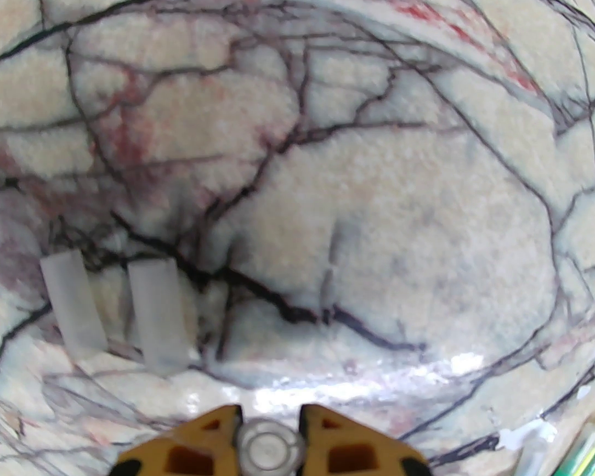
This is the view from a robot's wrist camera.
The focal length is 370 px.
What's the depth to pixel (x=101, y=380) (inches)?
about 4.6 inches

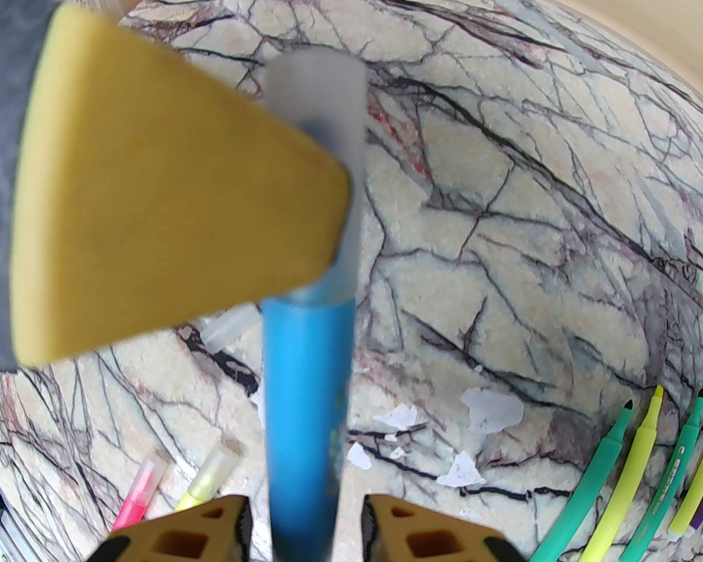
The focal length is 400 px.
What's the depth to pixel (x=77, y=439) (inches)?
about 8.6 inches

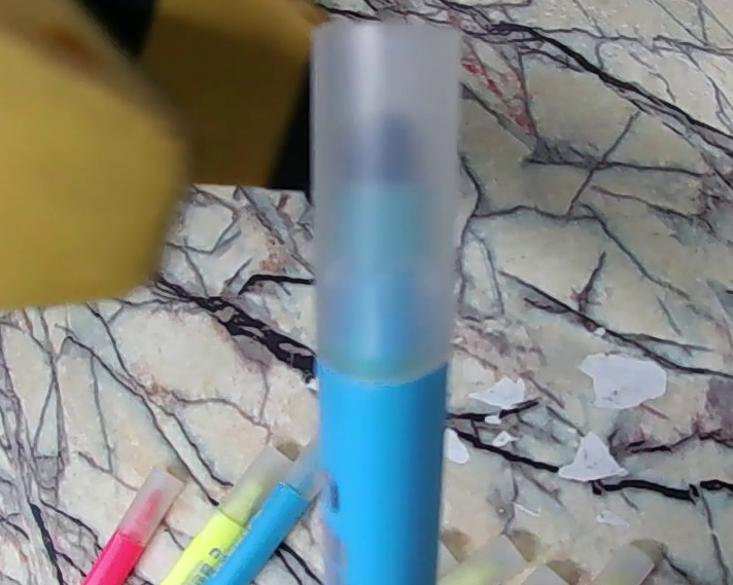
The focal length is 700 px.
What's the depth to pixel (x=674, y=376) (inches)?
about 10.3 inches

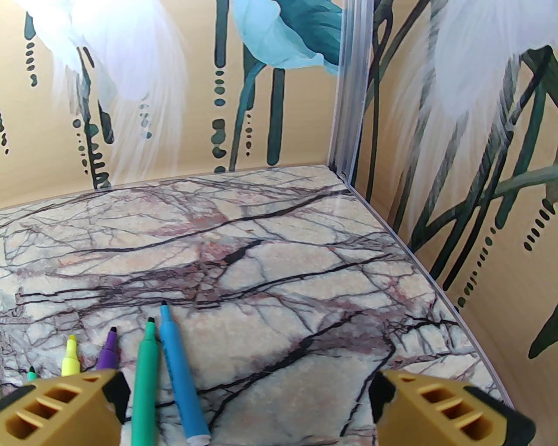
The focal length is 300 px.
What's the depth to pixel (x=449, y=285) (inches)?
about 11.2 inches

